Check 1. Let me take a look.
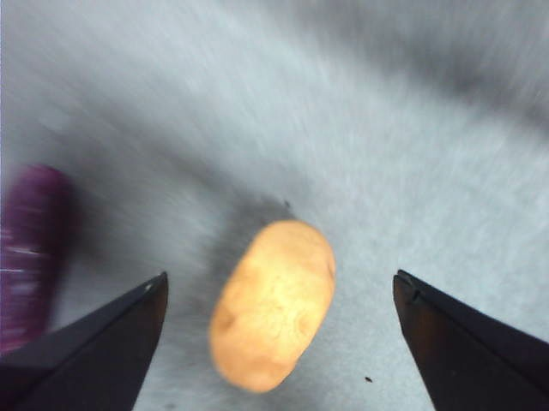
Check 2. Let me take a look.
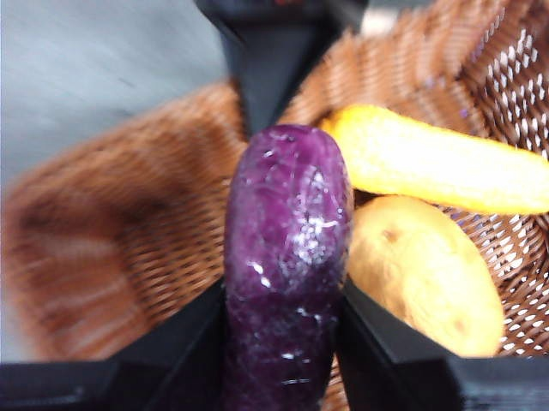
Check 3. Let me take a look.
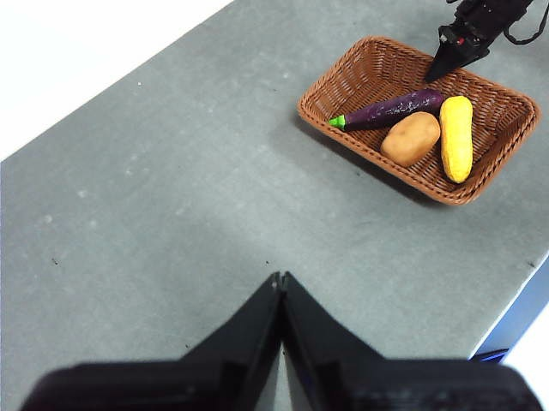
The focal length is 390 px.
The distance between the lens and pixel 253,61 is 76.1 cm.
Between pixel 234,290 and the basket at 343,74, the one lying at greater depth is the basket at 343,74.
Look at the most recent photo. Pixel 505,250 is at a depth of 49.0 cm.
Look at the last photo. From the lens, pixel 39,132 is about 75.0 cm away.
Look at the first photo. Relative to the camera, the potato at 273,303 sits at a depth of 19.5 cm.
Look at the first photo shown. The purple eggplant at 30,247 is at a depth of 22.6 cm.
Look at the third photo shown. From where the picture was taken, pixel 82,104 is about 77.8 cm away.
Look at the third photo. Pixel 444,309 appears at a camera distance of 46.6 cm.
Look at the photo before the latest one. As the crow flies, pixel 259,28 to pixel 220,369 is 13.3 cm.
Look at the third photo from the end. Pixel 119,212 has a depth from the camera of 25.9 cm.
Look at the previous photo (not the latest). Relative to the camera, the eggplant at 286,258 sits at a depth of 9.1 cm.
